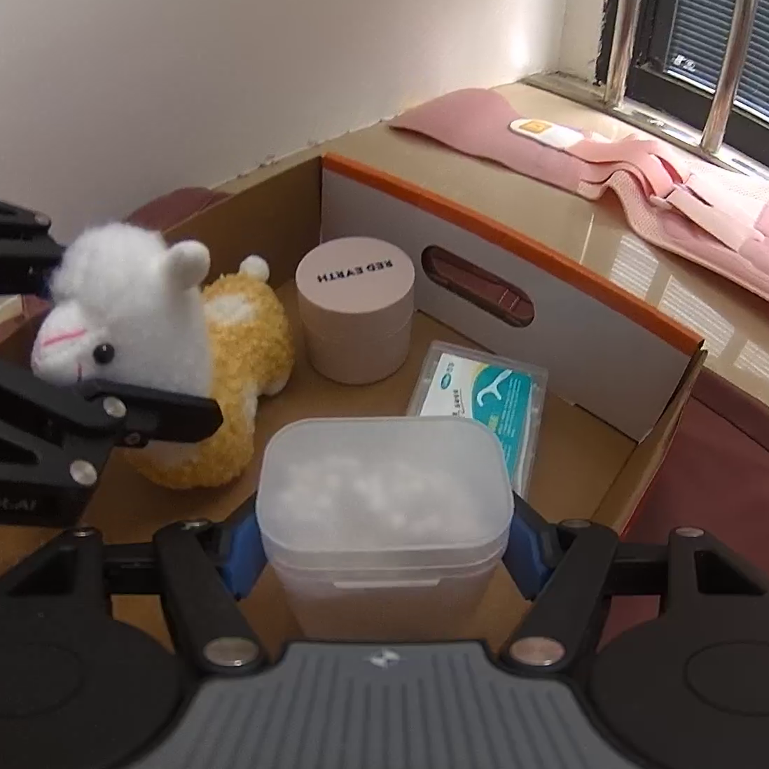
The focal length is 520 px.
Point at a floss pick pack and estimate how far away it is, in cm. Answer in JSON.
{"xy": [485, 395], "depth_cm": 21.8}
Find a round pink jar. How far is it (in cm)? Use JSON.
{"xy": [356, 317], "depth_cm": 21.8}
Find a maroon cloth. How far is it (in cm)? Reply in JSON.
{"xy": [737, 486], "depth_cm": 20.7}
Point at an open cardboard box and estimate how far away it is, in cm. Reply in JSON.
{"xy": [499, 240], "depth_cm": 22.6}
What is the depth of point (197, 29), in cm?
29.9
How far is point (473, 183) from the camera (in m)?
0.40
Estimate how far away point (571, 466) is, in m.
0.22
